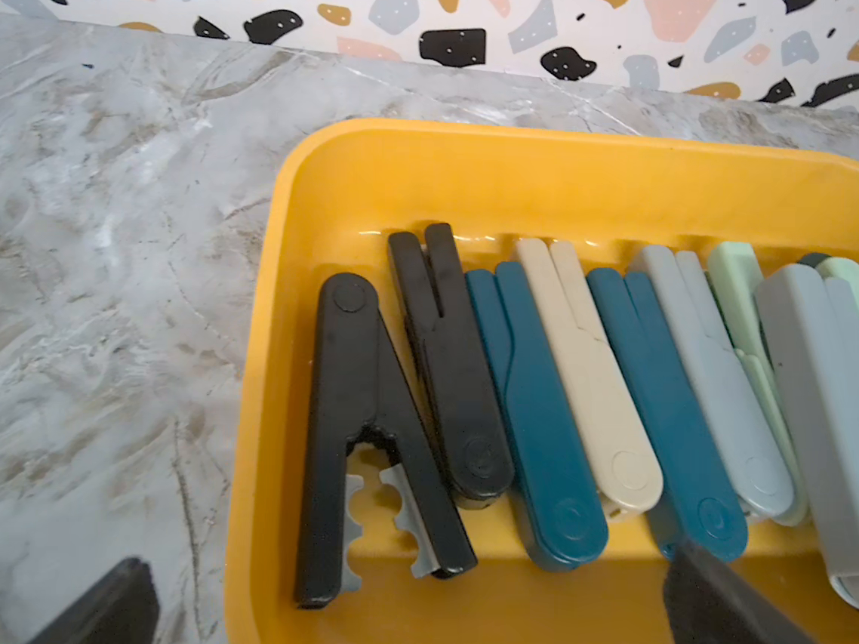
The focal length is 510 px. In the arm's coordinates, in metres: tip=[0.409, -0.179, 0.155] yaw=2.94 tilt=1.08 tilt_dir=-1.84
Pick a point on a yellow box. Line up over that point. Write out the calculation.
Yellow box: at (512, 643)
Spot straight below the gripper: (358, 628)
Offset right in the image ~ 0.063 m
Offset up in the image ~ -0.004 m
Image right, in the arm's axes = (cos(yaw), sin(yaw)) = (cos(2.94), sin(2.94)) = (-0.980, 0.200)
Image up, in the arm's axes = (-sin(yaw), cos(yaw)) = (-0.200, -0.980)
Move = offset right * image right + offset up * image up = 0.063 * (-0.980, 0.200) + (-0.004) * (-0.200, -0.980) = (-0.061, 0.017) m
Target = tip + move = (0.409, -0.179) + (-0.061, 0.017) = (0.348, -0.162) m
Length of the move = sqrt((-0.061)**2 + 0.017**2) = 0.063 m
Lined up already (within 0.02 m)? 0.063 >= 0.02, so no
